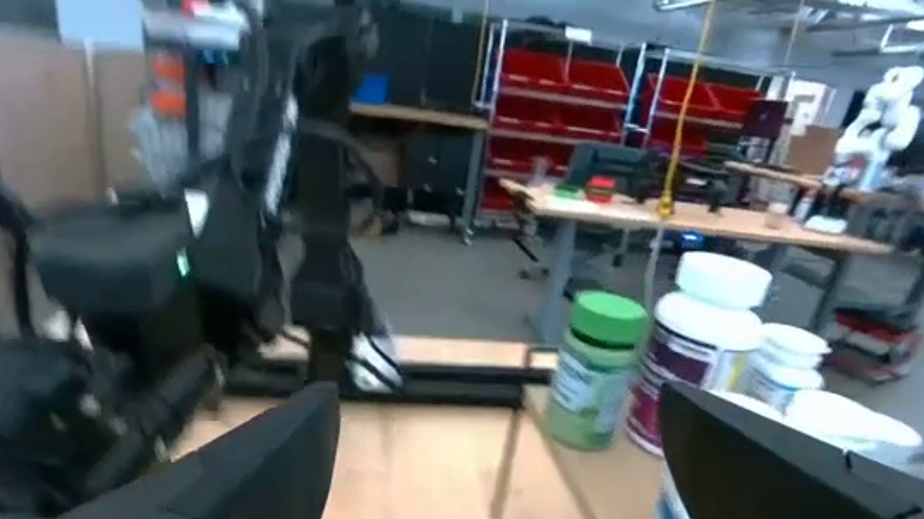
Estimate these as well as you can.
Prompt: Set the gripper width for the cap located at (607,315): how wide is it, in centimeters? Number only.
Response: 4.7

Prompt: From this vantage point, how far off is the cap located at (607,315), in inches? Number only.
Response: 13.3

